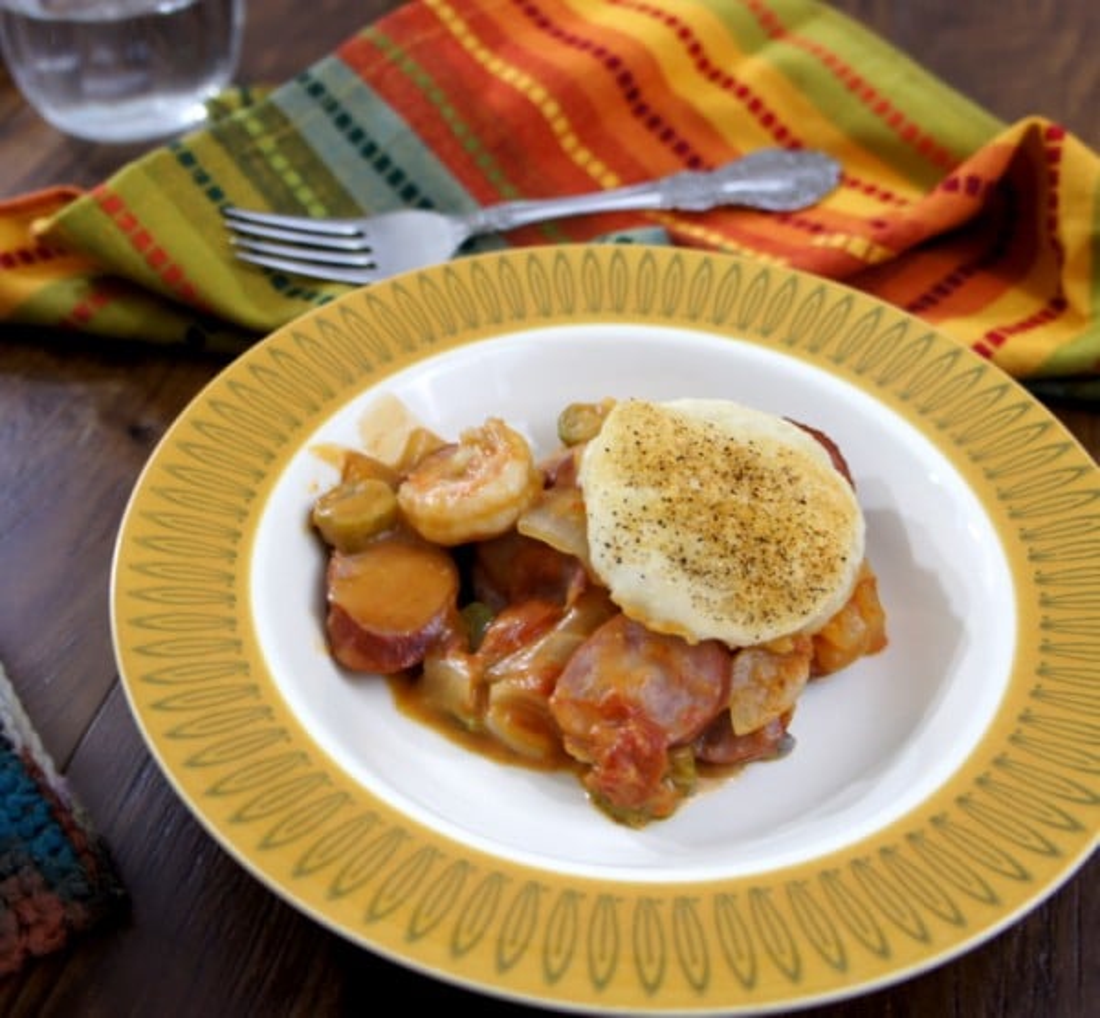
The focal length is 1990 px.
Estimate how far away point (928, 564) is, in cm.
50.1
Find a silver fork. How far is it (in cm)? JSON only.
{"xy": [448, 232], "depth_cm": 61.6}
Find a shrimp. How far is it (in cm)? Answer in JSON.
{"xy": [472, 486], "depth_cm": 49.1}
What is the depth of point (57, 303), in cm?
58.7
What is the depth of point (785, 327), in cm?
53.8
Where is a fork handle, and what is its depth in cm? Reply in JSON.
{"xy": [686, 189], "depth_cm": 64.0}
